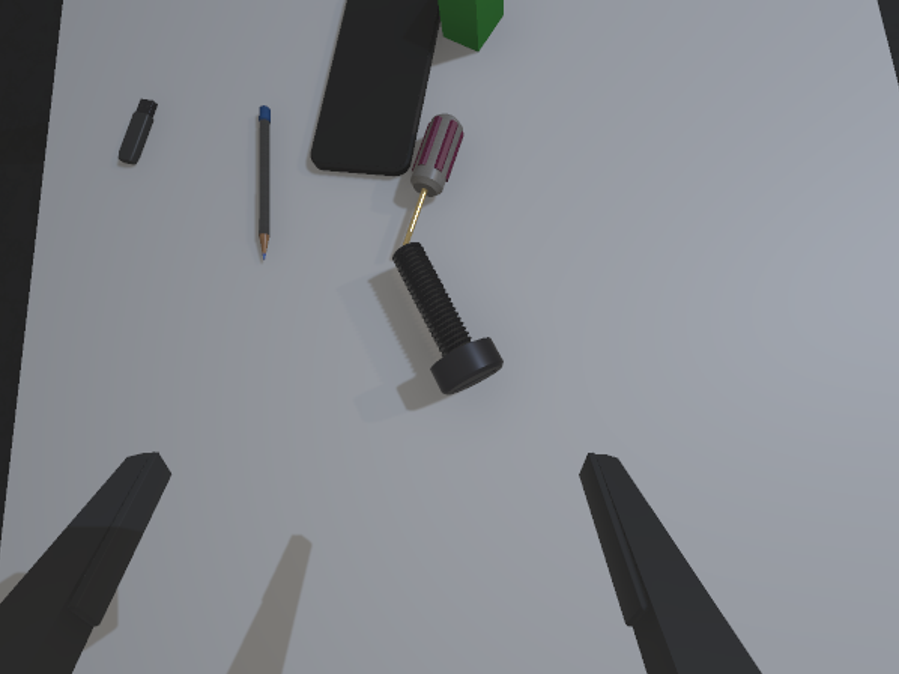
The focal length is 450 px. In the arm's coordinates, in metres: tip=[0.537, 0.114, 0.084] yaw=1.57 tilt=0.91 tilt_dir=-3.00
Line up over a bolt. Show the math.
Bolt: at (445, 325)
Going straight down, the gripper lands at: (447, 447)
Error right in the picture: about 0.003 m
Error up in the picture: about 0.067 m
Picture right, in the arm's axes = (cos(yaw), sin(yaw)) = (cos(1.57), sin(1.57)) = (0.001, 1.000)
Picture up, in the arm's axes = (-sin(yaw), cos(yaw)) = (-1.000, 0.001)
Move = error right * picture right + error up * picture up = 0.003 * (0.001, 1.000) + 0.067 * (-1.000, 0.001) = (-0.067, 0.003) m
New position = tip + move = (0.537, 0.114) + (-0.067, 0.003) = (0.470, 0.117) m
Length of the move = sqrt((-0.067)^2 + 0.003^2) = 0.067 m
Lined up before moving (within 0.02 m)? 0.067 >= 0.02, so no
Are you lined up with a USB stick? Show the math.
USB stick: at (137, 131)
Going straight down, the gripper lands at: (447, 447)
Error right in the picture: about -0.226 m
Error up in the picture: about 0.225 m
Picture right, in the arm's axes = (cos(yaw), sin(yaw)) = (cos(1.57), sin(1.57)) = (0.001, 1.000)
Picture up, in the arm's axes = (-sin(yaw), cos(yaw)) = (-1.000, 0.001)
Move = error right * picture right + error up * picture up = -0.226 * (0.001, 1.000) + 0.225 * (-1.000, 0.001) = (-0.225, -0.226) m
New position = tip + move = (0.537, 0.114) + (-0.225, -0.226) = (0.312, -0.112) m
Length of the move = sqrt((-0.225)^2 + (-0.226)^2) = 0.319 m
Lined up (within 0.02 m)? 0.319 >= 0.02, so no
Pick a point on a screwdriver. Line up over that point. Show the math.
Screwdriver: at (435, 161)
Going straight down, the gripper lands at: (447, 447)
Error right in the picture: about -0.004 m
Error up in the picture: about 0.169 m
Picture right, in the arm's axes = (cos(yaw), sin(yaw)) = (cos(1.57), sin(1.57)) = (0.001, 1.000)
Picture up, in the arm's axes = (-sin(yaw), cos(yaw)) = (-1.000, 0.001)
Move = error right * picture right + error up * picture up = -0.004 * (0.001, 1.000) + 0.169 * (-1.000, 0.001) = (-0.169, -0.004) m
New position = tip + move = (0.537, 0.114) + (-0.169, -0.004) = (0.368, 0.110) m
Length of the move = sqrt((-0.169)^2 + (-0.004)^2) = 0.169 m
Lined up before moving (within 0.02 m)? 0.169 >= 0.02, so no
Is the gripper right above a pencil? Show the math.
Pencil: at (265, 178)
Going straight down, the gripper lands at: (447, 447)
Error right in the picture: about -0.122 m
Error up in the picture: about 0.178 m
Picture right, in the arm's axes = (cos(yaw), sin(yaw)) = (cos(1.57), sin(1.57)) = (0.001, 1.000)
Picture up, in the arm's axes = (-sin(yaw), cos(yaw)) = (-1.000, 0.001)
Move = error right * picture right + error up * picture up = -0.122 * (0.001, 1.000) + 0.178 * (-1.000, 0.001) = (-0.178, -0.122) m
New position = tip + move = (0.537, 0.114) + (-0.178, -0.122) = (0.359, -0.008) m
Length of the move = sqrt((-0.178)^2 + (-0.122)^2) = 0.216 m
Lined up (within 0.02 m)? 0.216 >= 0.02, so no
